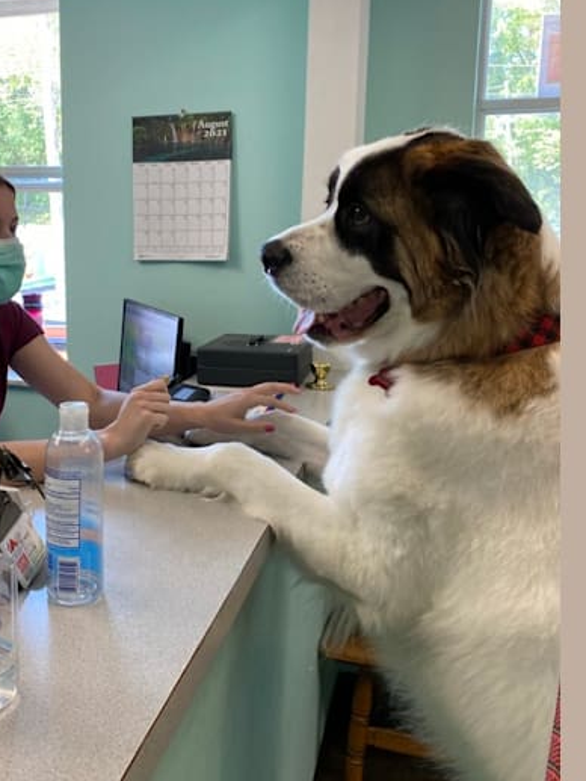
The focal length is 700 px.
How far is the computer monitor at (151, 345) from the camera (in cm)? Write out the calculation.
Endpoints: (126, 298), (126, 392)
Actual size ≈ 37.6 cm
Size in pixels = 392 - 298 = 94 px
Depth = focal length * actual size / size in pixels = 700 * 37.6 / 94 = 280.0 cm
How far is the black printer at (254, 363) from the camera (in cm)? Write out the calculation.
Endpoints: (195, 360), (313, 360)
Actual size ≈ 38.7 cm
Size in pixels = 313 - 195 = 118 px
Depth = focal length * actual size / size in pixels = 700 * 38.7 / 118 = 229.6 cm
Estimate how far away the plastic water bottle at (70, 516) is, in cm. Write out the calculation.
Endpoints: (74, 401), (72, 606)
Actual size ≈ 23.7 cm
Size in pixels = sqrt((74 - 72)^2 + (606 - 401)^2) = 205 px
Depth = focal length * actual size / size in pixels = 700 * 23.7 / 205 = 80.9 cm
